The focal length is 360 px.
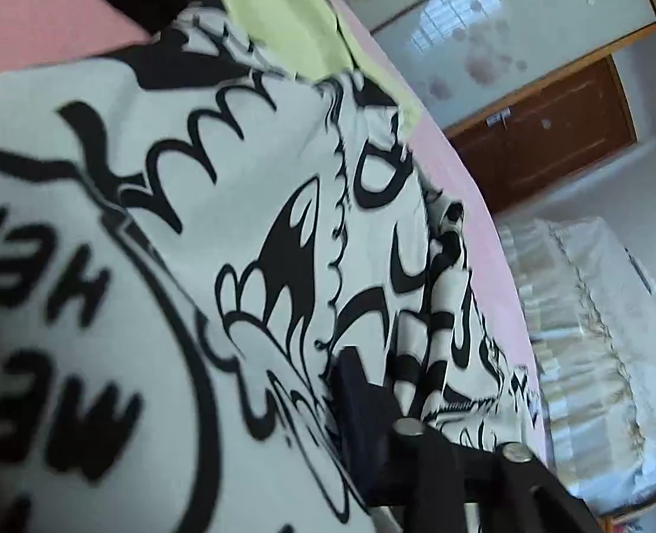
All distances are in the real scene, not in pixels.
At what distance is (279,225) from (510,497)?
3.75 inches

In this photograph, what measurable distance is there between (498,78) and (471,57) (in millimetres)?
199

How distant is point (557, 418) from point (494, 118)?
218.0cm

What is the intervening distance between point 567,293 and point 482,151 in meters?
1.617

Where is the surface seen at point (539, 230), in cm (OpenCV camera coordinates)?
(114.6, -18.8, 170.5)

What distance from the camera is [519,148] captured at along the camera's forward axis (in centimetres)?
250.0

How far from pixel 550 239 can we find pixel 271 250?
1918 mm

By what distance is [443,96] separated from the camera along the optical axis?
1.816 m

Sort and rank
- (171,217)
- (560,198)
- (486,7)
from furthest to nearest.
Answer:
(560,198) → (486,7) → (171,217)

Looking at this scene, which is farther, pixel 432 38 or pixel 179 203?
pixel 432 38

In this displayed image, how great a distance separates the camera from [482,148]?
256.6cm

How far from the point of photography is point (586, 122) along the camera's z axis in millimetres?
2180

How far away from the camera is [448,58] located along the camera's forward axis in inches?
65.44

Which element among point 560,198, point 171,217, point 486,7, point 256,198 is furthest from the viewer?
point 560,198

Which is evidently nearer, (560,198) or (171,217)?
(171,217)

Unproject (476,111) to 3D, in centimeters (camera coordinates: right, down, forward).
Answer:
(87.1, -88.3, 182.2)

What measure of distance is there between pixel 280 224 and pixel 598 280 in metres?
1.765

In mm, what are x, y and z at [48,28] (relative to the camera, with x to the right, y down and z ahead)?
(-100, -90, 81)

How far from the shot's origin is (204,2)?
0.455 feet

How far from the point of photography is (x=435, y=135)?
0.703 metres

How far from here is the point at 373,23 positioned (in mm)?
1602

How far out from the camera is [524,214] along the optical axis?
1.856 meters
